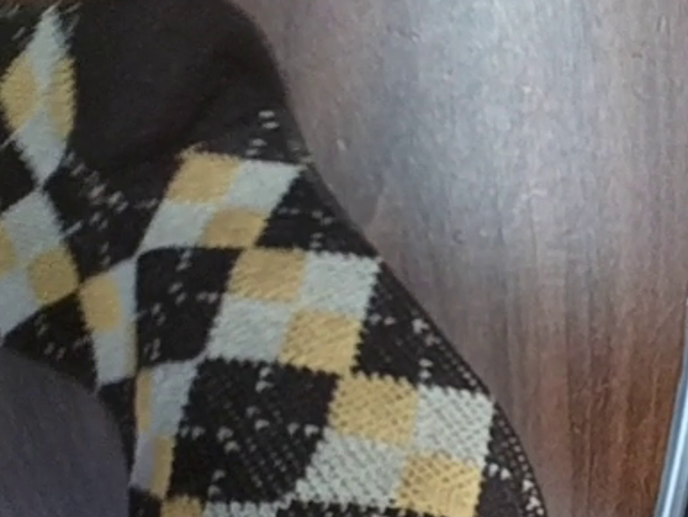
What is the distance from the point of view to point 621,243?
146 millimetres

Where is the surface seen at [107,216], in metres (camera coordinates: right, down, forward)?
(-0.045, -0.009, 0.110)

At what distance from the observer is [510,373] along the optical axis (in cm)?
15.5

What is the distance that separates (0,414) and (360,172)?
117 millimetres

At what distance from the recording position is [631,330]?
15.4 cm

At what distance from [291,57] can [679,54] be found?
9.6 centimetres

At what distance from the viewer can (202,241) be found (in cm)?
10.6

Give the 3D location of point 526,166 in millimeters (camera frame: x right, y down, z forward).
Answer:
(43, -23, 138)

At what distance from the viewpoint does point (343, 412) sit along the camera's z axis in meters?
0.090

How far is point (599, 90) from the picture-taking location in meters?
0.134

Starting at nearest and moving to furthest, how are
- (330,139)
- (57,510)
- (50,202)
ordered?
1. (50,202)
2. (330,139)
3. (57,510)

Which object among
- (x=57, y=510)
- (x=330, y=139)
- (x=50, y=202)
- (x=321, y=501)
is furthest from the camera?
(x=57, y=510)

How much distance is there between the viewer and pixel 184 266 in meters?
0.105

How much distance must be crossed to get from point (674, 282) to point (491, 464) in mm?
97

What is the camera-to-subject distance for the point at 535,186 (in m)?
0.140

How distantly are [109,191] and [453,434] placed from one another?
77 millimetres

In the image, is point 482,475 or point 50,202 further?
point 50,202

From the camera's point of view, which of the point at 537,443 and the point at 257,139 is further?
the point at 537,443

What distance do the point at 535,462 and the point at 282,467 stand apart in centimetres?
10.8

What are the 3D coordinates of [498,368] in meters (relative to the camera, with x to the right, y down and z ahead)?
(0.041, 0.029, 0.154)

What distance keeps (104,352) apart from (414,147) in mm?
80

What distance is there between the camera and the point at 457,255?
144mm

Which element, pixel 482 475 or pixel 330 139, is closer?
pixel 482 475
